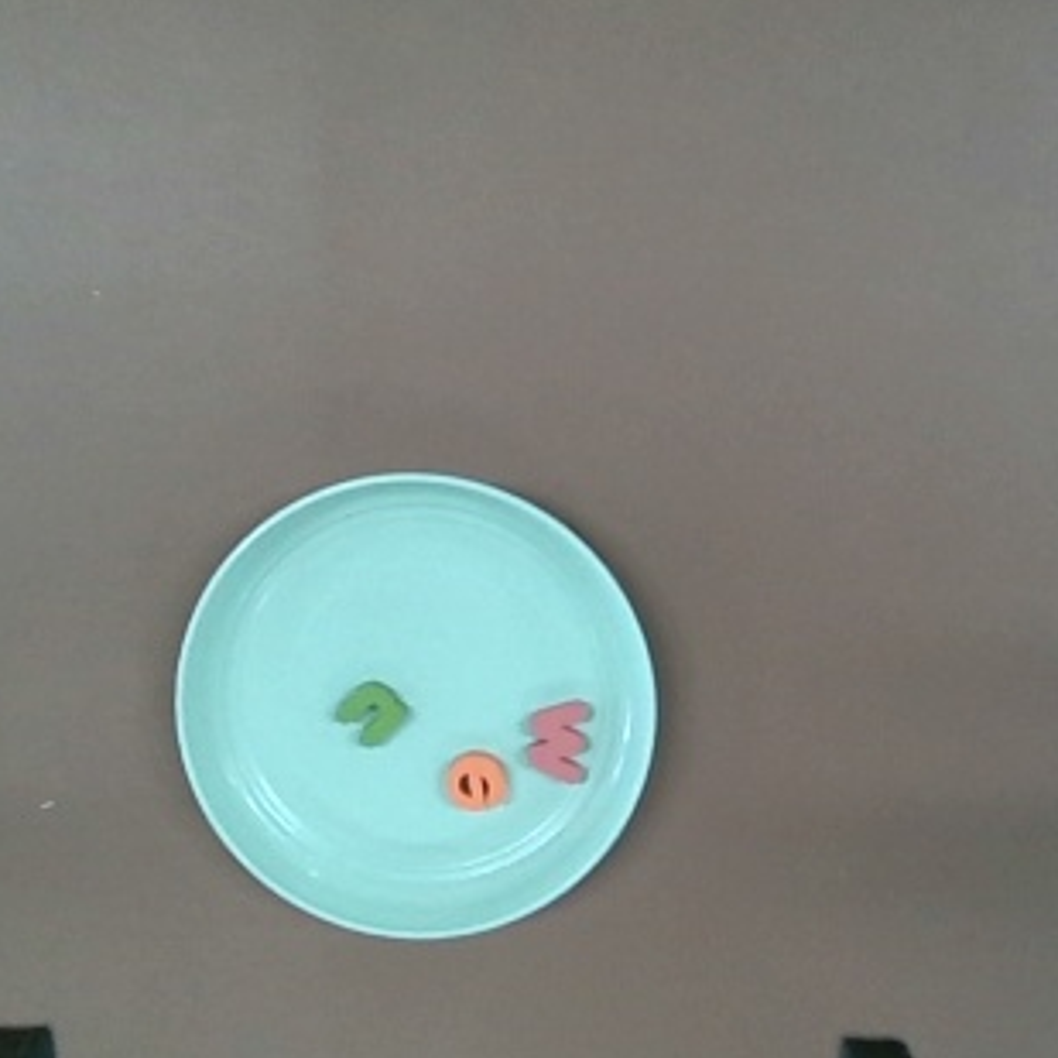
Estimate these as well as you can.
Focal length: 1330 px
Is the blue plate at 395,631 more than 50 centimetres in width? no
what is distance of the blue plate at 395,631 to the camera about 0.561 metres
